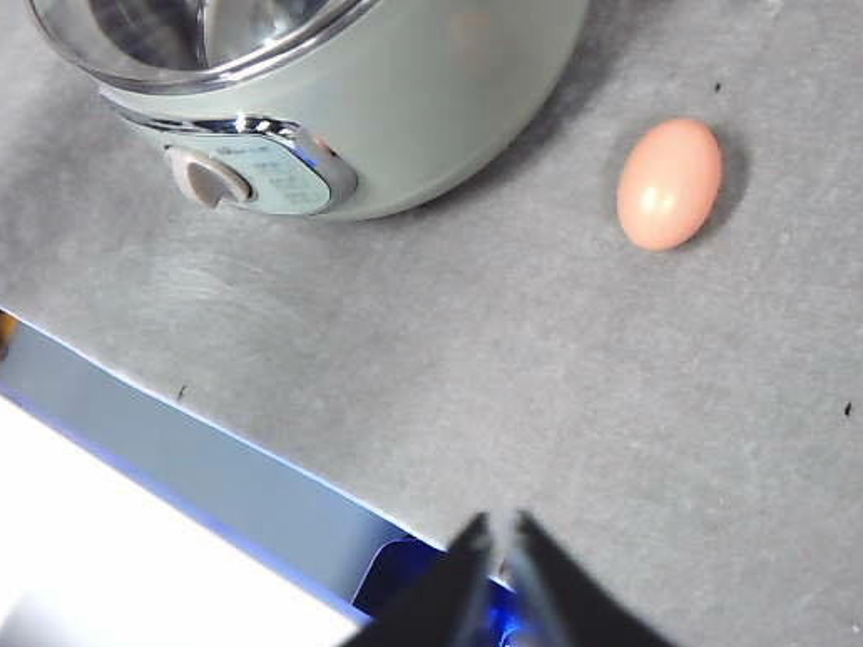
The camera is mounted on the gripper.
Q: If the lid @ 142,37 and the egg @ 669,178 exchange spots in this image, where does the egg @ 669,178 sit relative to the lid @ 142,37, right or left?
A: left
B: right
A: A: left
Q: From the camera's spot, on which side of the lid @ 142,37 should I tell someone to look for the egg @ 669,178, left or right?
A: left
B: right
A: B: right
